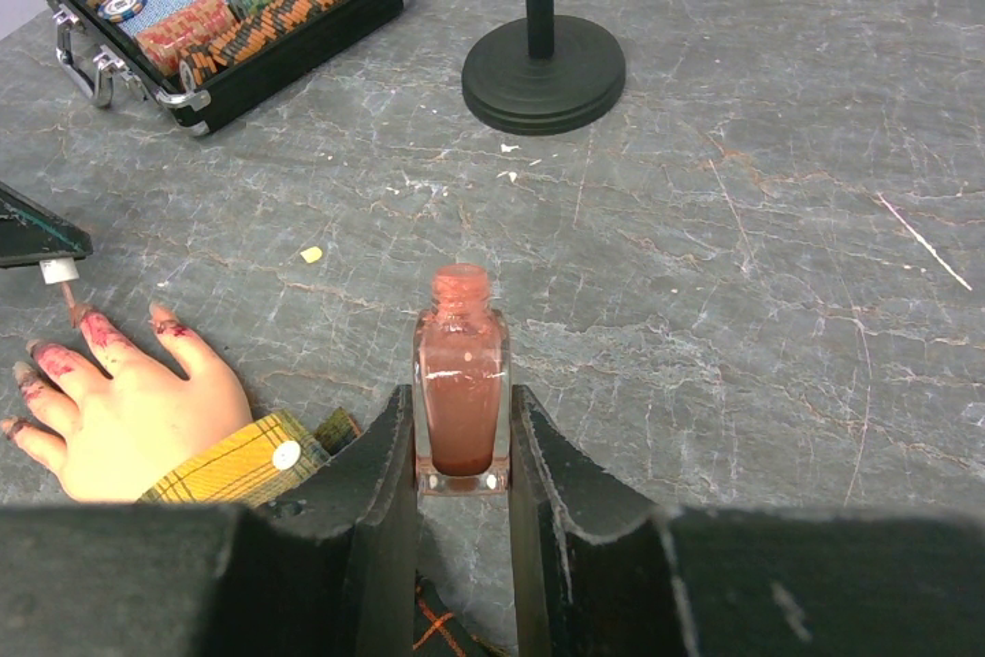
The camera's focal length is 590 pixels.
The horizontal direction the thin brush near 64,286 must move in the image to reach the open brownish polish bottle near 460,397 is right.
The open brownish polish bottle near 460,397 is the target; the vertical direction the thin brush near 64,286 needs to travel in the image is down.
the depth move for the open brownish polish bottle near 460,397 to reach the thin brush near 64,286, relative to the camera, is farther
